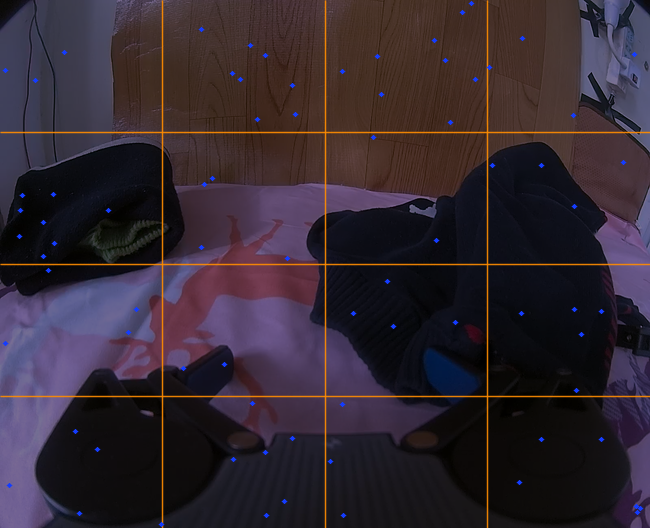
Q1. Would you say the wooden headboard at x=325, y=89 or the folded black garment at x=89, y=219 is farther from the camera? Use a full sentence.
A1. From the camera's viewpoint, the farther of the wooden headboard at x=325, y=89 and the folded black garment at x=89, y=219 is the wooden headboard.

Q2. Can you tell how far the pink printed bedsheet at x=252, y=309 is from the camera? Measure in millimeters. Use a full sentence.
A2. Looking through the camera, the pink printed bedsheet at x=252, y=309 is about 183 millimeters away.

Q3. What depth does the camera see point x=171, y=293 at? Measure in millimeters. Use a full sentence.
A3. Point x=171, y=293 has a depth from the camera of 186 millimeters.

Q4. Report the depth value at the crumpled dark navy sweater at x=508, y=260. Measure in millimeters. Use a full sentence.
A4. The camera is separated from the crumpled dark navy sweater at x=508, y=260 by 141 millimeters.

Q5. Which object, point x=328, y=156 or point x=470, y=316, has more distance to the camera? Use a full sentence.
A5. Between point x=328, y=156 and point x=470, y=316, the object deeper in the scene is point x=328, y=156.

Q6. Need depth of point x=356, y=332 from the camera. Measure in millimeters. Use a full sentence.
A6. From where the picture was taken, point x=356, y=332 is about 147 millimeters away.

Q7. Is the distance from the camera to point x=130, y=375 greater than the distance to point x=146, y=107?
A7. No

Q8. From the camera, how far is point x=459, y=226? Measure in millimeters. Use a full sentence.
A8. The camera's distance to point x=459, y=226 comes out to 198 millimeters.

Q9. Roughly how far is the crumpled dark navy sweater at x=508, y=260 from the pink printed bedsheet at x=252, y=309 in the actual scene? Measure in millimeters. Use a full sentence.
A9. From the crumpled dark navy sweater at x=508, y=260 to the pink printed bedsheet at x=252, y=309 it is 152 millimeters.

